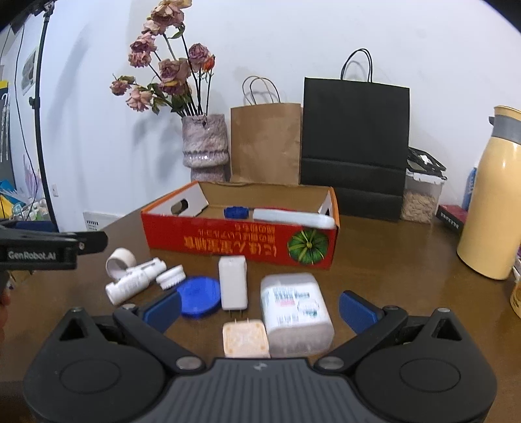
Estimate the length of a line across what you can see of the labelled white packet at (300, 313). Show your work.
Physical span ≈ 6.3 cm
Edge pixels: (262, 321), (327, 308)
Span in pixels = √((327 - 262)² + (321 - 308)²) = 66 px
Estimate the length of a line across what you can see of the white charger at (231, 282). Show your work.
Physical span ≈ 3.0 cm
Edge pixels: (219, 283), (247, 282)
Span in pixels = √((247 - 219)² + (283 - 282)²) = 28 px
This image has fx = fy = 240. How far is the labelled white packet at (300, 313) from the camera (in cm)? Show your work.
Distance from the camera = focal length · physical span / span in pixels = 240 · 6.3 / 66 = 22.9 cm
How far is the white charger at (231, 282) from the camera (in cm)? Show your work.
Distance from the camera = focal length · physical span / span in pixels = 240 · 3.0 / 28 = 25.7 cm
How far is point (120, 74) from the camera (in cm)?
69.9
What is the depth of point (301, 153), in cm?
55.5
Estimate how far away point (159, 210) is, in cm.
43.4
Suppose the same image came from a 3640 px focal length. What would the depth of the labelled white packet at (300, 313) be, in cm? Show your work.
Distance from the camera = focal length · physical span / span in pixels = 3640 · 6.3 / 66 = 347.5 cm
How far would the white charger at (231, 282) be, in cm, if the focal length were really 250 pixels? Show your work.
Distance from the camera = focal length · physical span / span in pixels = 250 · 3.0 / 28 = 26.8 cm
